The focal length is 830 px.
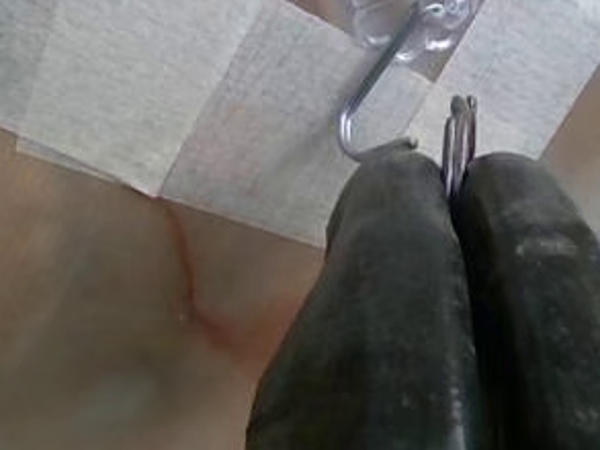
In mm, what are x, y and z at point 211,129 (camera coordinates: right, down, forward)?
(-12, -13, 115)

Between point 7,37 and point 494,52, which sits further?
point 494,52

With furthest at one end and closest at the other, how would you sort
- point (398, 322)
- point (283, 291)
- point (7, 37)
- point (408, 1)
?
point (283, 291), point (408, 1), point (7, 37), point (398, 322)

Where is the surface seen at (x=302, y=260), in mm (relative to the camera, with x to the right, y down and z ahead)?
(0, 6, 138)

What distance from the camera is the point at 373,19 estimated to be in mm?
116

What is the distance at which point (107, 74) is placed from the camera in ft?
0.341

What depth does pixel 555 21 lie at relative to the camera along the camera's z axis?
132 millimetres

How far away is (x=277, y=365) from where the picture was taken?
0.218 ft

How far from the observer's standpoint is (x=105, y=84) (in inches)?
4.12

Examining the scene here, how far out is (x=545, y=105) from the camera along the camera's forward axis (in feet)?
0.467

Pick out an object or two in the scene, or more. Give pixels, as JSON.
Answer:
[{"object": "clear plastic hook", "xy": [400, 31]}, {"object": "thin metal key ring", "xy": [461, 125]}]

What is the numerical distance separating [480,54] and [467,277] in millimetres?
58

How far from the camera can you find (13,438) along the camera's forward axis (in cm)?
13.2

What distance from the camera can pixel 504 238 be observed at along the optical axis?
0.265 feet

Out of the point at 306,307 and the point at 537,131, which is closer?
the point at 306,307

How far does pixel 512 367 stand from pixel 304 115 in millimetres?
66

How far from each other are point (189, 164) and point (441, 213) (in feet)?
0.126
